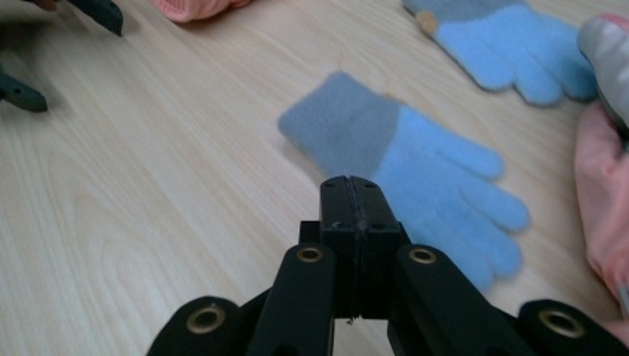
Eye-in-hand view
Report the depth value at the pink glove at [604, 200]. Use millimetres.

129 millimetres

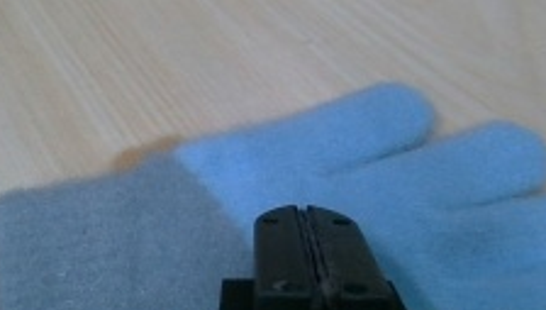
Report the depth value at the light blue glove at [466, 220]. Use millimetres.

101 millimetres

